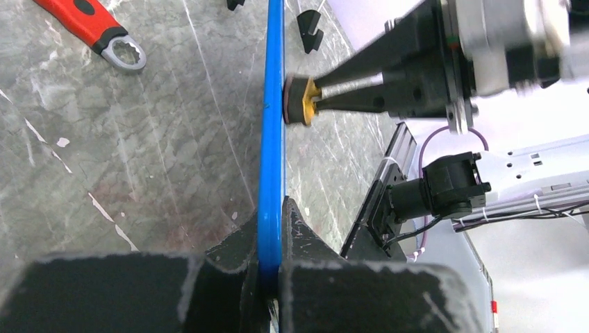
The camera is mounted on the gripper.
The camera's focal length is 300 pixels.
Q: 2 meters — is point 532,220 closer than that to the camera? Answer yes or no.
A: yes
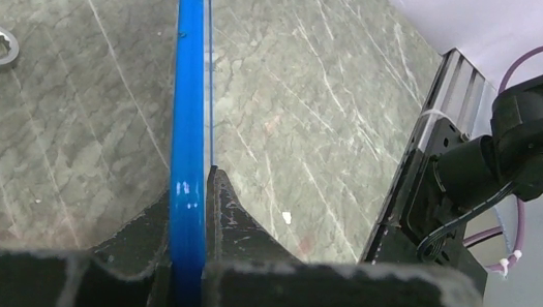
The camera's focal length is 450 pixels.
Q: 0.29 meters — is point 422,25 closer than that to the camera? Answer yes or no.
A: no
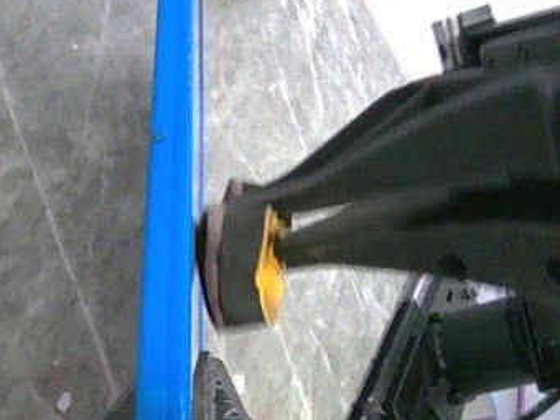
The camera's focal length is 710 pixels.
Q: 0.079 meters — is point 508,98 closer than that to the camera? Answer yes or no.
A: no
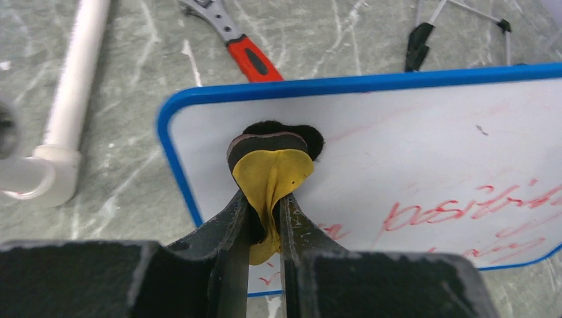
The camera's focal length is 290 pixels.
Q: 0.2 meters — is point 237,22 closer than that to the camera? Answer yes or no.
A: no
